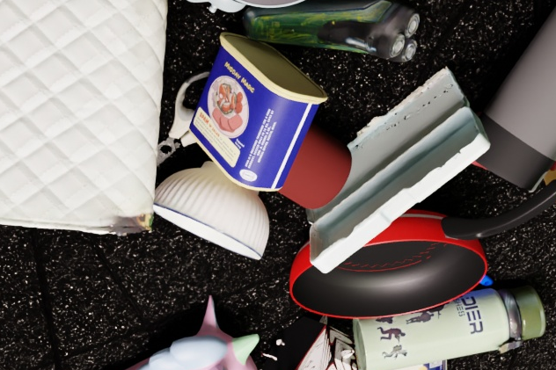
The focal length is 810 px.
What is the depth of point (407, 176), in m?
0.740
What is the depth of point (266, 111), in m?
0.655
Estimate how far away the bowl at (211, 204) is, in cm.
76.7
